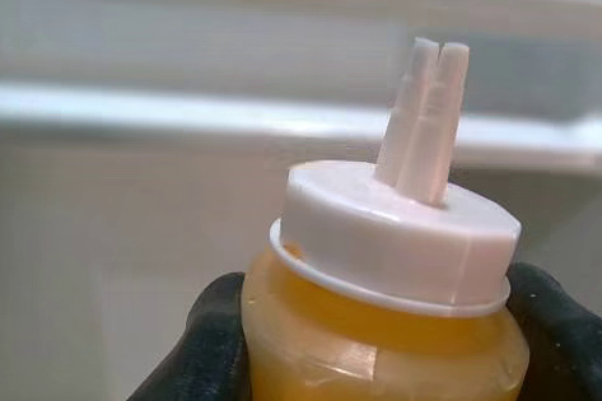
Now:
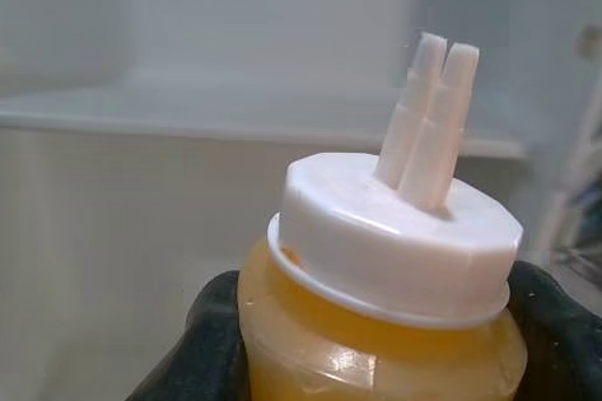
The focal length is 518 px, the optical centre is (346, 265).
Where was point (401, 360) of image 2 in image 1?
moved
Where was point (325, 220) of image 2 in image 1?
moved
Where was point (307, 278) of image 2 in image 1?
moved
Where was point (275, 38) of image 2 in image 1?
hidden
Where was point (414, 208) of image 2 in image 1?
moved
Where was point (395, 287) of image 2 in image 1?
moved
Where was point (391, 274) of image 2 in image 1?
moved
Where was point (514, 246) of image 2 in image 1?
on the gripper
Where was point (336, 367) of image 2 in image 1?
moved
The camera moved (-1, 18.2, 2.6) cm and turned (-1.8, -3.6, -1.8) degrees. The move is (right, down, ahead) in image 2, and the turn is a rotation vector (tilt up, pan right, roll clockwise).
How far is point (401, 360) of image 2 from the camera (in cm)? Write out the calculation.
Same point in image 1: it moved, so can't triangulate
Estimated depth ≈ 6.3 cm
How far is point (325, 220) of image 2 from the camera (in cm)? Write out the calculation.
Same point in image 1: it moved, so can't triangulate
Estimated depth ≈ 6.0 cm
